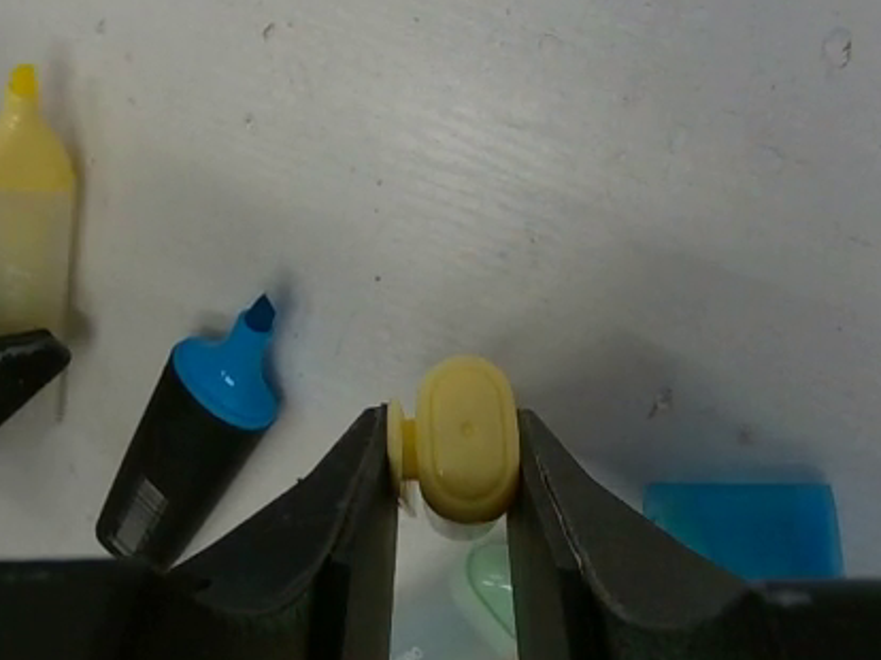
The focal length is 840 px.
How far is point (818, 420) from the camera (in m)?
0.138
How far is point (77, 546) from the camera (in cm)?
24.5
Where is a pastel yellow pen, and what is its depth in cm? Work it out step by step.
Pixel: (20, 186)
Opposite edges: (18, 67), (18, 331)
Apparent size = 331 - 67 = 264 px
True size ≈ 6.3 cm
Distance = focal length · true size / apparent size = 840 · 6.3 / 264 = 20.0 cm
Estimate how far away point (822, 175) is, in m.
0.126
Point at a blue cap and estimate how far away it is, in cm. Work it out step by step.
Pixel: (222, 371)
Opposite edges: (224, 339), (271, 422)
Apparent size = √((271 - 224)² + (422 - 339)²) = 95 px
True size ≈ 2.1 cm
Distance = focal length · true size / apparent size = 840 · 2.1 / 95 = 18.6 cm
